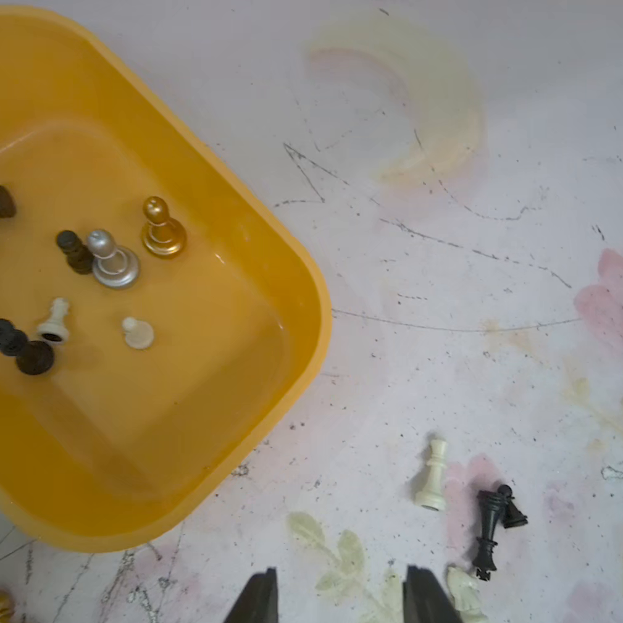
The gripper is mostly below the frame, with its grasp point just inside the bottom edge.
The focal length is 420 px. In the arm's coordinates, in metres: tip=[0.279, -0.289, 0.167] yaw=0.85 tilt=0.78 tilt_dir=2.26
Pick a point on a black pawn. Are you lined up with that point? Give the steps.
Black pawn: pixel (491, 500)
Where the gripper would land, going straight down: (299, 536)
Gap right in the picture: about 0.115 m
Gap up in the picture: about 0.018 m
Picture right, in the arm's axes = (cos(yaw), sin(yaw)) = (cos(0.85), sin(0.85)) = (0.660, 0.751)
Picture up, in the arm's axes = (-sin(yaw), cos(yaw)) = (-0.751, 0.660)
Move = gap right * picture right + gap up * picture up = 0.115 * (0.660, 0.751) + 0.018 * (-0.751, 0.660) = (0.062, 0.098) m
Goal = tip + move = (0.279, -0.289) + (0.062, 0.098) = (0.341, -0.191) m
Distance to move = sqrt(0.062^2 + 0.098^2) = 0.116 m
Lined up (within 0.02 m)? 0.116 >= 0.02, so no
